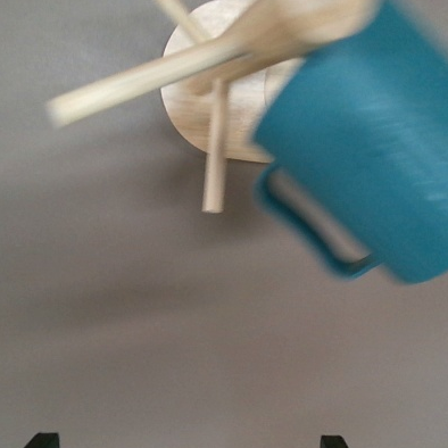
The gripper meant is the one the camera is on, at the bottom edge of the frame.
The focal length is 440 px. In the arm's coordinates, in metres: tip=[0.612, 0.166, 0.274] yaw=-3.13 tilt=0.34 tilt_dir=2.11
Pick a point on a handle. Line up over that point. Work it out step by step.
Handle: at (348, 268)
Going straight down, the gripper lands at: (156, 235)
Offset right in the image: about 0.097 m
Offset up in the image: about 0.032 m (measured parallel to the ground, though from here the point appears below the landing spot)
Image right, in the arm's axes = (cos(yaw), sin(yaw)) = (cos(-3.13), sin(-3.13)) = (-1.000, -0.012)
Image up, in the arm's axes = (-sin(yaw), cos(yaw)) = (0.012, -1.000)
Move = offset right * image right + offset up * image up = 0.097 * (-1.000, -0.012) + 0.032 * (0.012, -1.000) = (-0.097, -0.033) m
Target = tip + move = (0.612, 0.166) + (-0.097, -0.033) = (0.515, 0.133) m
Distance to move = sqrt((-0.097)^2 + (-0.033)^2) = 0.102 m
Lined up to begin with (within 0.02 m)? 0.102 >= 0.02, so no
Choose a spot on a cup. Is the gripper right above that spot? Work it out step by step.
Cup: at (381, 130)
Going straight down, the gripper lands at: (156, 235)
Offset right in the image: about 0.078 m
Offset up in the image: about 0.108 m
Image right, in the arm's axes = (cos(yaw), sin(yaw)) = (cos(-3.13), sin(-3.13)) = (-1.000, -0.012)
Image up, in the arm's axes = (-sin(yaw), cos(yaw)) = (0.012, -1.000)
Move = offset right * image right + offset up * image up = 0.078 * (-1.000, -0.012) + 0.108 * (0.012, -1.000) = (-0.077, -0.109) m
Target = tip + move = (0.612, 0.166) + (-0.077, -0.109) = (0.535, 0.057) m
Distance to move = sqrt((-0.077)^2 + (-0.109)^2) = 0.133 m
Lined up (within 0.02 m)? 0.133 >= 0.02, so no
